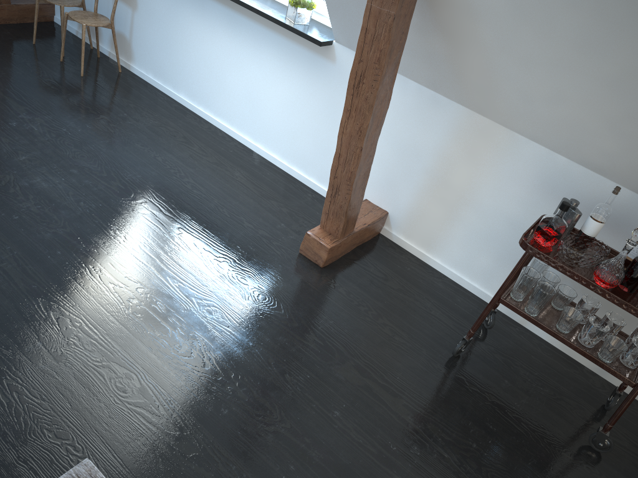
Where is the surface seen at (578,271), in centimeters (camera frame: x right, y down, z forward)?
(109, 14, 233)

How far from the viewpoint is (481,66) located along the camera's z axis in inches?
99.8

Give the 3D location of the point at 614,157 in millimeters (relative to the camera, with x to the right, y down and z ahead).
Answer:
(1304, -362, 2443)

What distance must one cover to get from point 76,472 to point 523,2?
2.08 meters

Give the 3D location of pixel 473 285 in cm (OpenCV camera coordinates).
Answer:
(90, 27, 322)

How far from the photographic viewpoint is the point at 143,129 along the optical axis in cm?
377

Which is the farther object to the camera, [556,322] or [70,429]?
[556,322]

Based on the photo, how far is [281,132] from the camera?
372 centimetres

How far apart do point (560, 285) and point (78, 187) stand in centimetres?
257

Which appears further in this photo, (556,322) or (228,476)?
(556,322)

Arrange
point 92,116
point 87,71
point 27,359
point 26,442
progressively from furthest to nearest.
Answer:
point 87,71 > point 92,116 > point 27,359 > point 26,442

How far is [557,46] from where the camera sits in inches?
84.1

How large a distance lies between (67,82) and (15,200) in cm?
152

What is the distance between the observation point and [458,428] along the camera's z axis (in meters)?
2.41

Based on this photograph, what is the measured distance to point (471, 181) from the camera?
3016mm

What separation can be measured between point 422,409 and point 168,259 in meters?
1.42

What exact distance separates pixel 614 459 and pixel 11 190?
10.6 feet

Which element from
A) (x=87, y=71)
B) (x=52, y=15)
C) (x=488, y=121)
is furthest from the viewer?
(x=52, y=15)

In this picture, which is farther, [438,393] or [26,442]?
[438,393]

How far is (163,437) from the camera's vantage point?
6.64 ft

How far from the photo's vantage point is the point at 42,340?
2221 mm

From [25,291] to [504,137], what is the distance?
2383 millimetres

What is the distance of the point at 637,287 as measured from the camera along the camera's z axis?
2.27 meters
